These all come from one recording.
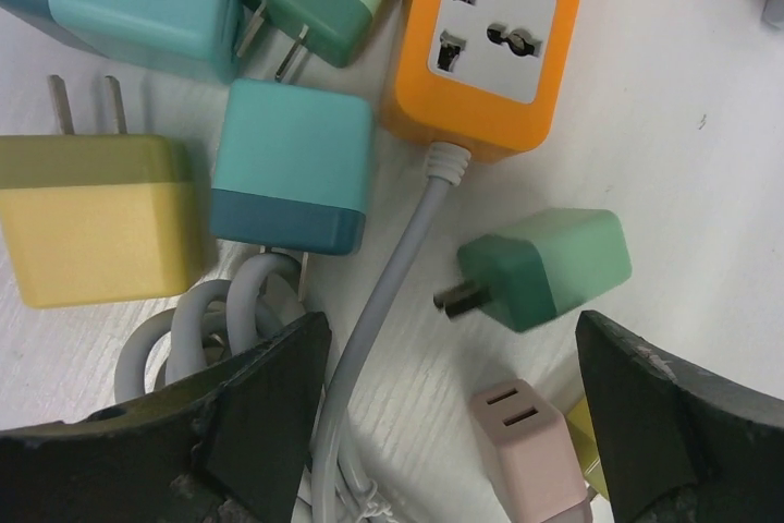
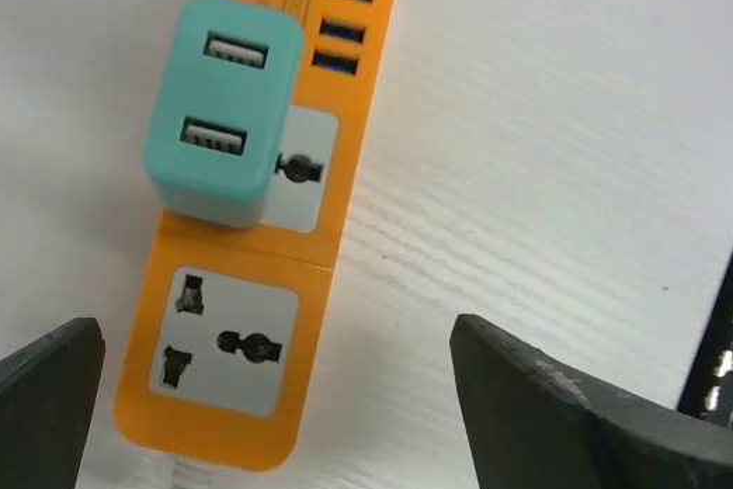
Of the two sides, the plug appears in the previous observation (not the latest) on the right.
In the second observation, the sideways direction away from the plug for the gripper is right.
